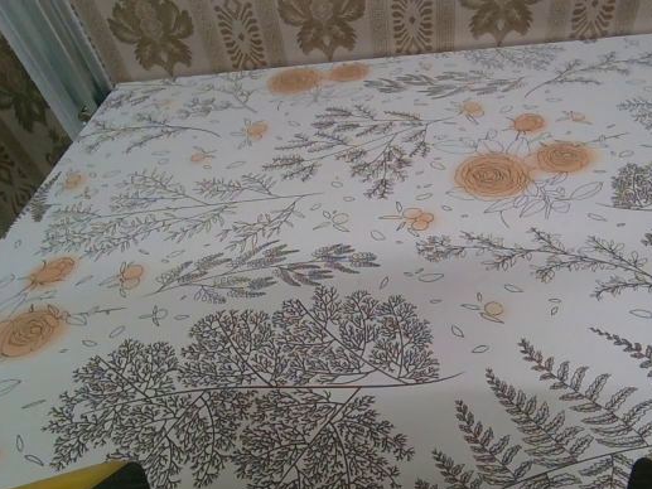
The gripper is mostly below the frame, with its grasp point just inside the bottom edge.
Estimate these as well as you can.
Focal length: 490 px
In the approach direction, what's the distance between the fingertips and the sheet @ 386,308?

122 millimeters.

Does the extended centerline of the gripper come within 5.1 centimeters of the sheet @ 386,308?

Yes.

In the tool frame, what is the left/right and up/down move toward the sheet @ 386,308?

2 millimeters right, 23 millimeters down.

